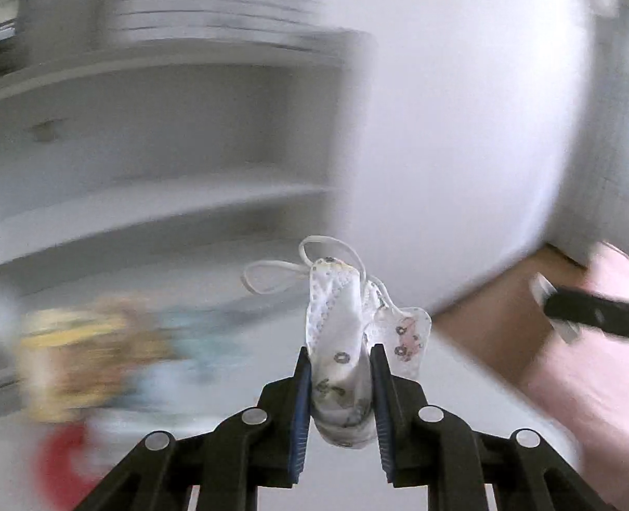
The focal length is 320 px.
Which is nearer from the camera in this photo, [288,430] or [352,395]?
[288,430]

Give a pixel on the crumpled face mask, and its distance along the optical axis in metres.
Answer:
(342, 355), 0.111 metres

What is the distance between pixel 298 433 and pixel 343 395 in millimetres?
30

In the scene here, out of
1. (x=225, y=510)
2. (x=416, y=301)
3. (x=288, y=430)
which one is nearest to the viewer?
(x=225, y=510)

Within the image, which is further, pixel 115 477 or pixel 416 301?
pixel 416 301

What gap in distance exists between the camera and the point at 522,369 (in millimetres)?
1178

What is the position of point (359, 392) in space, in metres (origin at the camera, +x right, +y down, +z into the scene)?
(0.015, 0.047, 0.102)

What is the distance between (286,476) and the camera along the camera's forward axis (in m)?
0.062

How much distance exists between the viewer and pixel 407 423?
7.4cm

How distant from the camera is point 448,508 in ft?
0.138

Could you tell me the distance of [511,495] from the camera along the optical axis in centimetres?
4.7

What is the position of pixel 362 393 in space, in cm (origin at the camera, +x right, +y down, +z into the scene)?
(1.6, 4.7, 10.2)

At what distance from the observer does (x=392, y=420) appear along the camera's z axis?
7.5cm

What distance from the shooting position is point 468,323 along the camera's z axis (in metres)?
1.438

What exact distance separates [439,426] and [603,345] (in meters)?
1.119

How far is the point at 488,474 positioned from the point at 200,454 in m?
0.073

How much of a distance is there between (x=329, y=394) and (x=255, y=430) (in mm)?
37

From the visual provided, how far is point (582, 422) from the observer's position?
0.489 m
